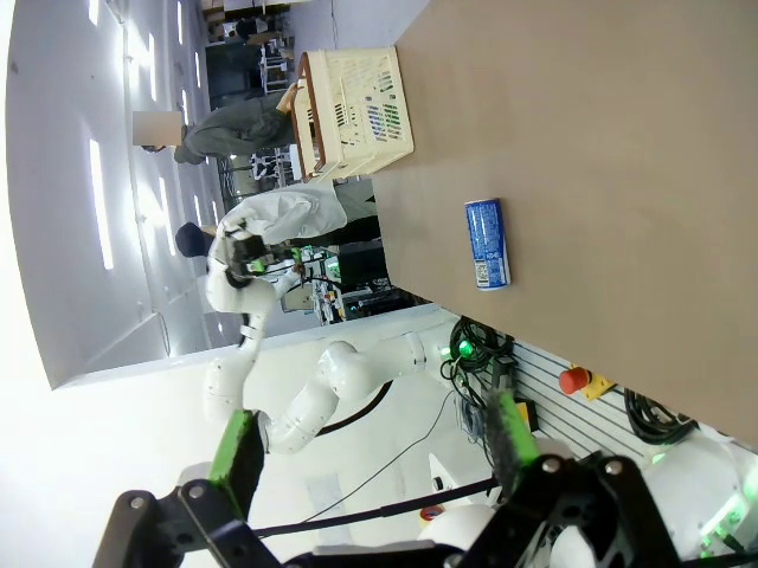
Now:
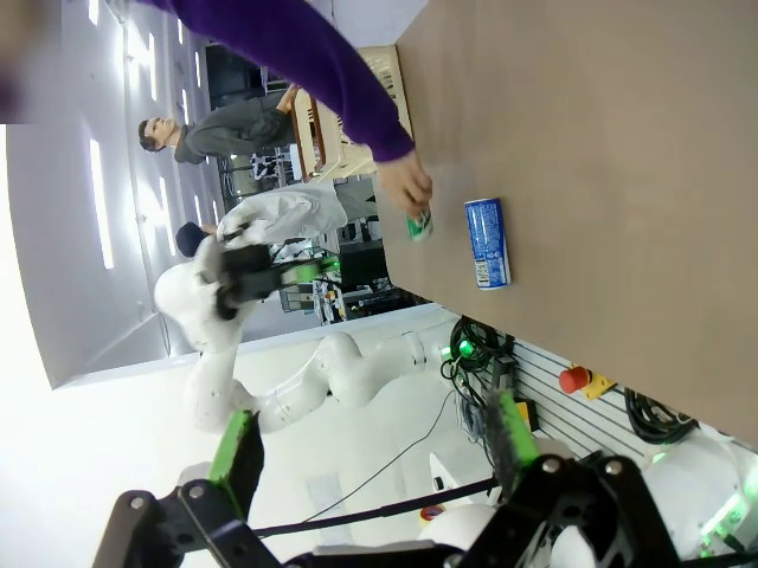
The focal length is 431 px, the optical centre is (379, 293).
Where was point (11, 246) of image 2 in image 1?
[11, 247]
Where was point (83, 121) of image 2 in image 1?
[83, 122]
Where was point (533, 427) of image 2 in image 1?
[533, 428]
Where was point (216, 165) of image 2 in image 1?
[215, 165]
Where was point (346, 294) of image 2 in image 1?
[346, 294]
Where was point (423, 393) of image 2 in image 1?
[423, 393]
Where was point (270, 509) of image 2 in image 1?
[270, 509]
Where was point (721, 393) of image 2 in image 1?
[721, 394]
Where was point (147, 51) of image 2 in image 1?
[147, 51]
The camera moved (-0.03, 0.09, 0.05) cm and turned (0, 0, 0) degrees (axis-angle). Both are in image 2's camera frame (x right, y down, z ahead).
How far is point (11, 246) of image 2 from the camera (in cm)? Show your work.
Same point in image 1: (11, 247)
Lens distortion: too large to triangulate
Estimated depth ≈ 153.4 cm
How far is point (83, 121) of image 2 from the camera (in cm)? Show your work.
Same point in image 1: (83, 122)
Lens distortion: too large to triangulate
Estimated depth ≈ 237.9 cm
